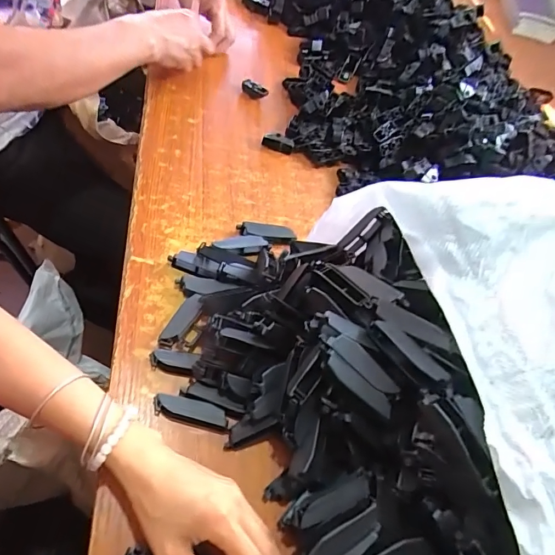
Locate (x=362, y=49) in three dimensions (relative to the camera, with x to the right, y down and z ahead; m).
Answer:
(0.143, -0.404, 0.759)

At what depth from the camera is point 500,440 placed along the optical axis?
1.039ft

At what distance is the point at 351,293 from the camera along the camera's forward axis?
16.08 inches

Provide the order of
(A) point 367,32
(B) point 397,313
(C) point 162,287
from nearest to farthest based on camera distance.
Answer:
1. (B) point 397,313
2. (C) point 162,287
3. (A) point 367,32

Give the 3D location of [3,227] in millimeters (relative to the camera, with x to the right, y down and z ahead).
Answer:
(-514, -93, 703)

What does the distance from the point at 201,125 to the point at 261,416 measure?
0.436m

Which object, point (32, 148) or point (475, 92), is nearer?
point (32, 148)

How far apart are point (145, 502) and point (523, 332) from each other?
31.2 centimetres

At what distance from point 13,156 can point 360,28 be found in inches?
24.87

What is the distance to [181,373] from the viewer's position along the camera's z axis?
398mm

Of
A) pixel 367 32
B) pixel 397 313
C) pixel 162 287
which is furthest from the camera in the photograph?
pixel 367 32

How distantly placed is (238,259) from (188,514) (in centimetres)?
25.7

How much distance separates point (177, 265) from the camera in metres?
0.462

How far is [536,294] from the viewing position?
1.175 ft

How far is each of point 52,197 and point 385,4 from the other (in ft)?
2.179

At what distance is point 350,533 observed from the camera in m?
0.326

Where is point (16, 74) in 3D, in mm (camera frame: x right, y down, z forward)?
(-262, -204, 377)

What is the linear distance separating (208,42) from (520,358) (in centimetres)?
56.5

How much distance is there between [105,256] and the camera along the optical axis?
647 mm

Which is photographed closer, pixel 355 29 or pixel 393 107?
pixel 393 107

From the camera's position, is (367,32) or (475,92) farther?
(367,32)

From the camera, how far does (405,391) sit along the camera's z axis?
0.366 meters

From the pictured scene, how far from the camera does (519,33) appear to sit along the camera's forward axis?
1031mm
